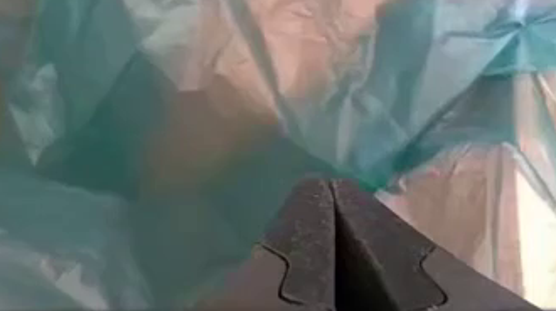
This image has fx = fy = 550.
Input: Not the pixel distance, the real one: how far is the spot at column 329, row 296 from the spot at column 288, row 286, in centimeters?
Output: 0.5 cm
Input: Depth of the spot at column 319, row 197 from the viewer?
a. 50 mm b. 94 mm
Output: b
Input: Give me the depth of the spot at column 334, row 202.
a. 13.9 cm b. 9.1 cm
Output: b
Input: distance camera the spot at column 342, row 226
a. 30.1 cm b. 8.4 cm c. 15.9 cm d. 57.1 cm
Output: b
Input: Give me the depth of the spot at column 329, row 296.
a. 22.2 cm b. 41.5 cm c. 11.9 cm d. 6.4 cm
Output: d
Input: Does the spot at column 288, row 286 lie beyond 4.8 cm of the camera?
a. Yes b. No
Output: a
